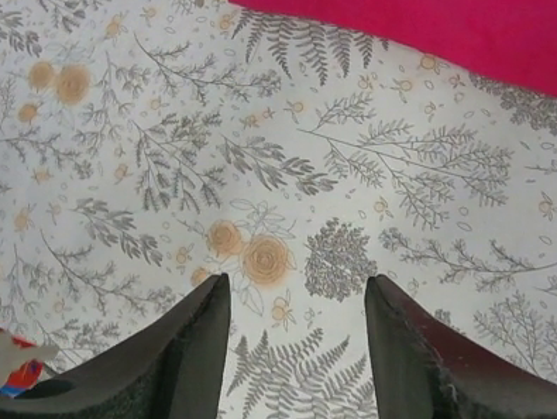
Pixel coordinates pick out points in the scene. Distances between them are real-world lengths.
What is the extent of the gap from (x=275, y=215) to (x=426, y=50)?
6.76 inches

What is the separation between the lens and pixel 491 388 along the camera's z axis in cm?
7.3

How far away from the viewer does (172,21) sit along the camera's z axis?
50.7 cm

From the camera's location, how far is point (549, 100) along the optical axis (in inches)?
15.33

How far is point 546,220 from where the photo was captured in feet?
1.24

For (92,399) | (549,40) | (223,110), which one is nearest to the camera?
(92,399)

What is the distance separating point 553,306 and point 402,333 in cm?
32.0

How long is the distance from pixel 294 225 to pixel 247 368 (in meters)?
0.12

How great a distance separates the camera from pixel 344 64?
44.6 cm

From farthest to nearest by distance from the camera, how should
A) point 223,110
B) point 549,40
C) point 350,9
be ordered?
point 223,110
point 350,9
point 549,40

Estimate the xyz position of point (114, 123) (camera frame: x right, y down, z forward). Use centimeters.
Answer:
(-14.9, -7.9, 51.2)

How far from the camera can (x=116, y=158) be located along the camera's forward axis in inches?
19.92

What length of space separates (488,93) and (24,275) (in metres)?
0.44

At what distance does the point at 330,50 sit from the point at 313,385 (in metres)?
0.27

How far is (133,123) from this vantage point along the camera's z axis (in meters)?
0.51

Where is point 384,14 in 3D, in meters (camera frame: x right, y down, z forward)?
(0.081, -0.149, 0.422)

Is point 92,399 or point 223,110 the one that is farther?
point 223,110

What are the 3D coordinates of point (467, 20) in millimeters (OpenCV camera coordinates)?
(139, -139, 400)

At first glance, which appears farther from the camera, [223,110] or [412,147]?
[223,110]

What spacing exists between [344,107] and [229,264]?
0.16 meters

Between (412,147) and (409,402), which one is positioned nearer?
(409,402)

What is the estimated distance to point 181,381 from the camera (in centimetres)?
8.9

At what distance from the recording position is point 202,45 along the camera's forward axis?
1.617 ft
